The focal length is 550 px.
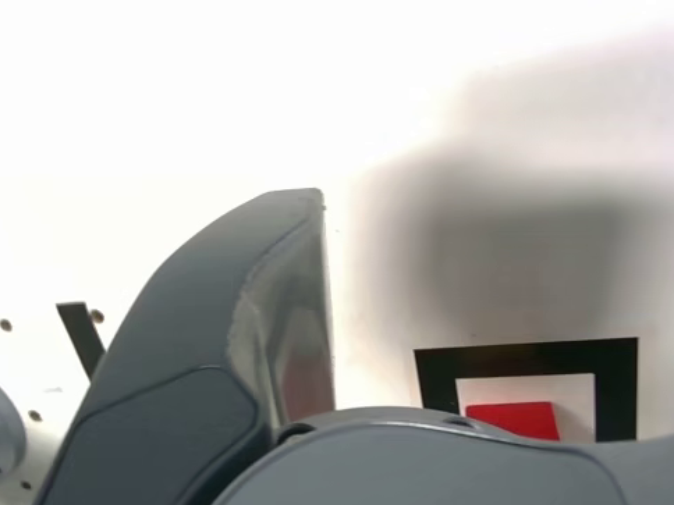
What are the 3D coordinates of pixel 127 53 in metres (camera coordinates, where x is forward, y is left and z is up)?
(0.228, 0.090, 0.086)

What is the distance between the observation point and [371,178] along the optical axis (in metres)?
0.231

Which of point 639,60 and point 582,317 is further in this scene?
point 582,317

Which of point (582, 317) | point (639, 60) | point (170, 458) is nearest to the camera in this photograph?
point (170, 458)

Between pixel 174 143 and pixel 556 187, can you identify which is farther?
pixel 174 143

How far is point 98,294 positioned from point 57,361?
61 millimetres

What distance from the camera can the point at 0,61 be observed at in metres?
0.240

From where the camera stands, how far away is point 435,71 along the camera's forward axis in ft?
0.685

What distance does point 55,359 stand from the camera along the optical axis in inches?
12.23

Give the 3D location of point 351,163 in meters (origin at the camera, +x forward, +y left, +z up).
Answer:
(0.230, -0.006, 0.038)

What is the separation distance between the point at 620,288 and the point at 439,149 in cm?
9.6

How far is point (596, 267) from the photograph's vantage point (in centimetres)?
22.9

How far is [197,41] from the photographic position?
0.220 meters

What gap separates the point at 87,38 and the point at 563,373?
10.20 inches

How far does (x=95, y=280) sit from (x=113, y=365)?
22.7 cm

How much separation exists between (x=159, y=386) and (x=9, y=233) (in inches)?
10.15

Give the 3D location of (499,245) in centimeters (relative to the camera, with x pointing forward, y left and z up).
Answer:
(23.3, -6.8, 0.3)

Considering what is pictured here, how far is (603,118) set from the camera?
20.5 centimetres

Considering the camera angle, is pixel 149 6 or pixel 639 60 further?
pixel 149 6

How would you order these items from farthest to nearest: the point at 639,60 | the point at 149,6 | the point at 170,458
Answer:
1. the point at 149,6
2. the point at 639,60
3. the point at 170,458

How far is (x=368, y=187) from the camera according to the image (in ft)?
0.763

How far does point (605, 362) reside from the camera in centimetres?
24.6

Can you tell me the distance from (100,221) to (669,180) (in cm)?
25.1
